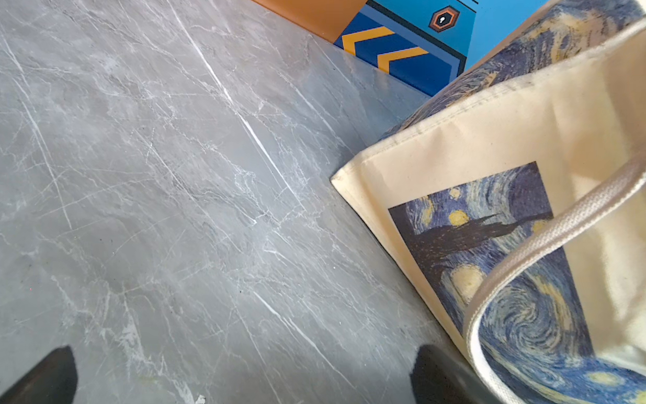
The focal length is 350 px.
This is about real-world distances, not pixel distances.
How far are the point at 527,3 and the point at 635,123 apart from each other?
0.466m

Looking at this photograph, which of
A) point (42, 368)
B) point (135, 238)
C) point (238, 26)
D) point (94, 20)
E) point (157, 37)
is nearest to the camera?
point (42, 368)

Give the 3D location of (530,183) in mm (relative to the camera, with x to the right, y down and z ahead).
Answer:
(155, -16, 314)

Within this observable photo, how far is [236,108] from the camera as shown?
40.5cm

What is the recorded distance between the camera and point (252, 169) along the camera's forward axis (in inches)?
15.01

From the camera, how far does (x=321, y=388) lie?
12.95 inches

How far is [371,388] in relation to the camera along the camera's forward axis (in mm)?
363

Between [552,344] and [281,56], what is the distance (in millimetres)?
418

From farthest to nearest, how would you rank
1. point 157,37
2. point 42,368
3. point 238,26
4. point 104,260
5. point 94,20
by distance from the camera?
point 238,26
point 157,37
point 94,20
point 104,260
point 42,368

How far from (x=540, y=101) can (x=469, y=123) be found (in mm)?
50

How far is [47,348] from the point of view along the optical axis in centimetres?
21.0

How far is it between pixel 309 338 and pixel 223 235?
0.119 metres

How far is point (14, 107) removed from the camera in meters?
0.247

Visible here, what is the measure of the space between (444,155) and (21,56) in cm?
40.2

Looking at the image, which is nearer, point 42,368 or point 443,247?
point 42,368

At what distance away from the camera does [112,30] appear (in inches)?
13.32

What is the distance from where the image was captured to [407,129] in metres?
0.372

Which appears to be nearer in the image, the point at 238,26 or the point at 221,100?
the point at 221,100

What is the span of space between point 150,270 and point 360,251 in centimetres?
23.8

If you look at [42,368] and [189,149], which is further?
[189,149]

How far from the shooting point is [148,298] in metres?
0.263

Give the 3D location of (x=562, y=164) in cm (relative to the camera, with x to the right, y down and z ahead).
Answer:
(16.8, -2.8, 29.7)

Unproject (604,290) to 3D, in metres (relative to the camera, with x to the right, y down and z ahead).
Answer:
(0.171, 0.049, 0.270)
